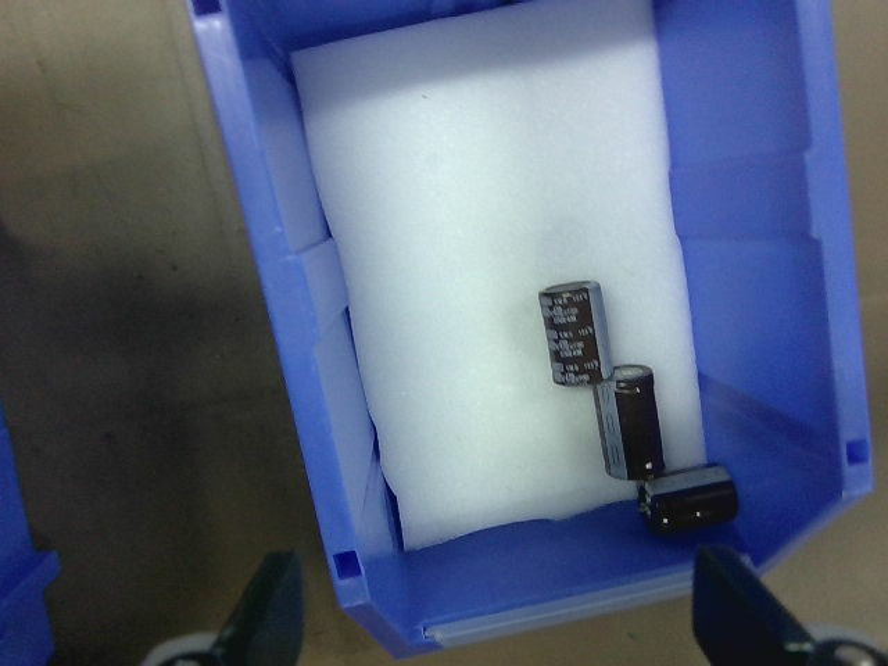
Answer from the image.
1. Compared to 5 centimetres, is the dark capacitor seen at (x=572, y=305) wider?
no
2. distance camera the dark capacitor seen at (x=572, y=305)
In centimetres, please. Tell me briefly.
The camera is separated from the dark capacitor seen at (x=572, y=305) by 29.9 centimetres.
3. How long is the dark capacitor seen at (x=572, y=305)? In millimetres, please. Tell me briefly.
The real-world length of the dark capacitor seen at (x=572, y=305) comes to approximately 50 millimetres.
